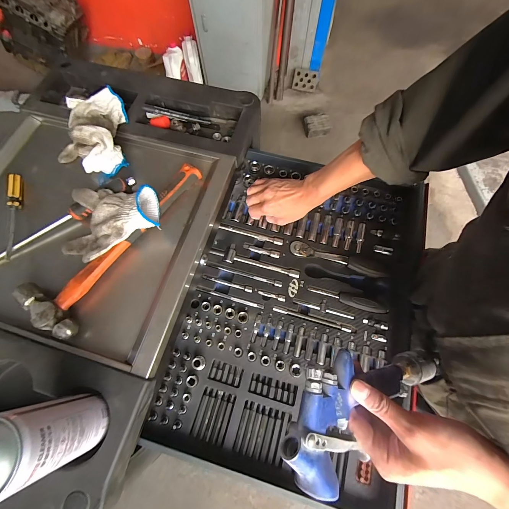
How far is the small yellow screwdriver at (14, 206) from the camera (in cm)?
42.8
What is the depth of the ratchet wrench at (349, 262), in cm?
50.3
